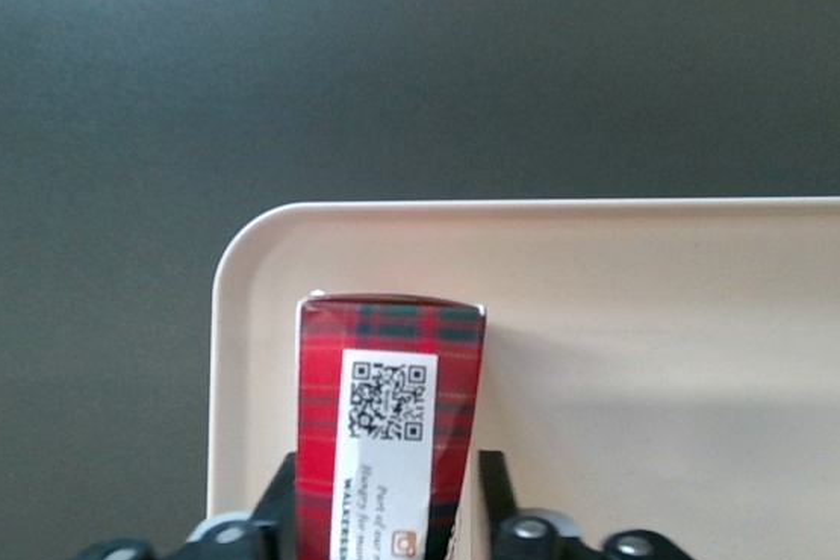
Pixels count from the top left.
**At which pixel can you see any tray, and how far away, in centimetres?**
(671, 367), 22.1 centimetres

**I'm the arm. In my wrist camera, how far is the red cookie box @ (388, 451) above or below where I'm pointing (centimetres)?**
2.6 centimetres up

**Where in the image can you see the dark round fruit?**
No dark round fruit in view, so I can't say.

